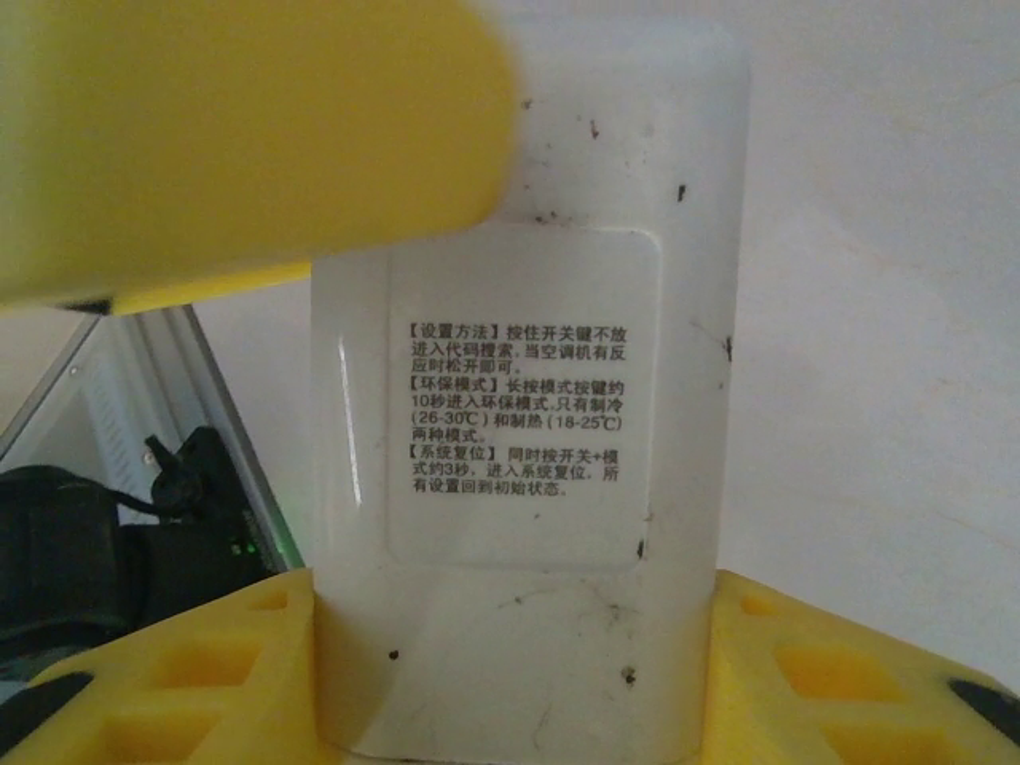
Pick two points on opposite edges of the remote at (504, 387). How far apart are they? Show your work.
Actual span ≈ 5.0 cm
Edges: (313, 374), (726, 403)
Apparent span = √((726 - 313)² + (403 - 374)²) = 414 px
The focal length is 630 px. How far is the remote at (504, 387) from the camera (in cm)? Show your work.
Depth = focal length · actual span / apparent span = 630 · 5.0 / 414 = 7.6 cm
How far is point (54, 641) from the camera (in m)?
0.264
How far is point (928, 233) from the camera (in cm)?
21.9
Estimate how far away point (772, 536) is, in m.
0.227
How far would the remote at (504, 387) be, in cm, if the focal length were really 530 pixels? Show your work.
Depth = focal length · actual span / apparent span = 530 · 5.0 / 414 = 6.4 cm
